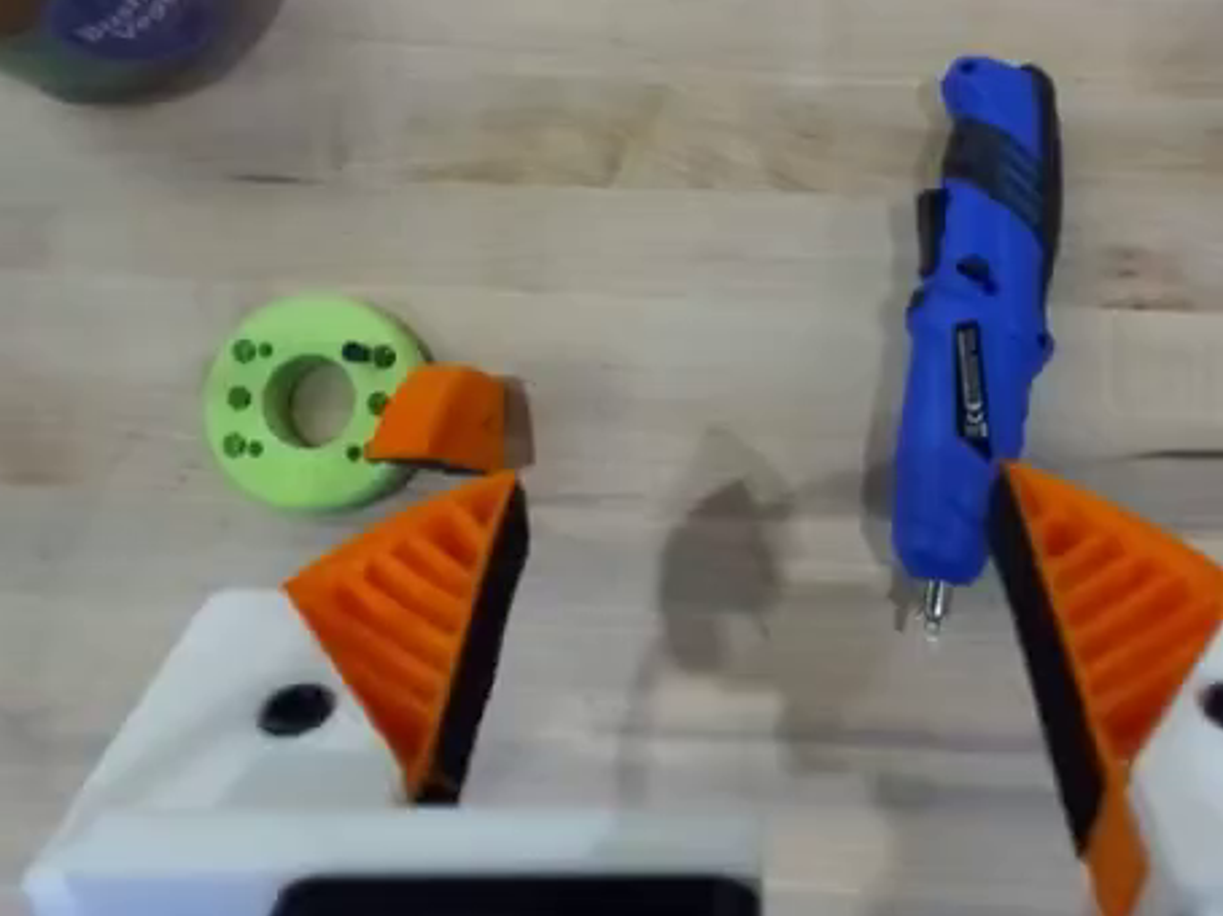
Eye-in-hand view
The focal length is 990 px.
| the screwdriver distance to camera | 0.362 m |
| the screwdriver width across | 0.055 m |
